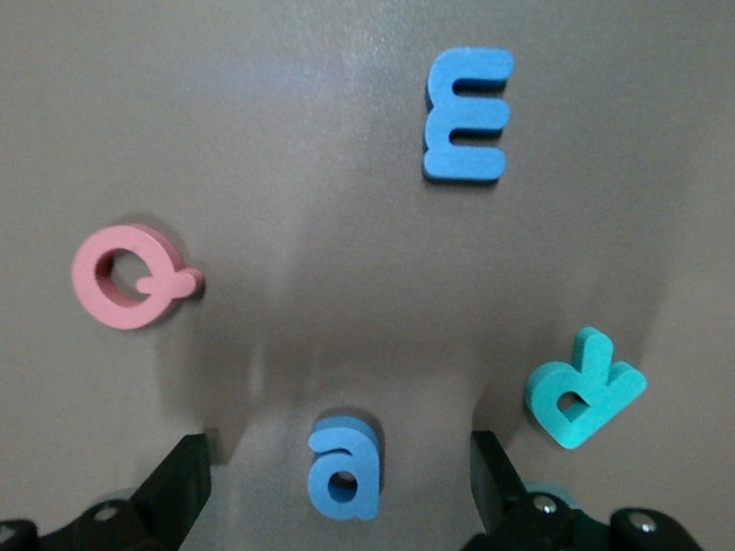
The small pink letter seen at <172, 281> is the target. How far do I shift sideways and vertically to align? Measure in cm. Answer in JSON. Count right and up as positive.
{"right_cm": -5.0, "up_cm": 6.1}

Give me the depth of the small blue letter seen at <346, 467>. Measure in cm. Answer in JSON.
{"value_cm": 13.8}

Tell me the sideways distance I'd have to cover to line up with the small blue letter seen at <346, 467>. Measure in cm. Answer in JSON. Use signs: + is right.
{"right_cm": 0.3}

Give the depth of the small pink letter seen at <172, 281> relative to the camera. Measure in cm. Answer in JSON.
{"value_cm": 13.5}

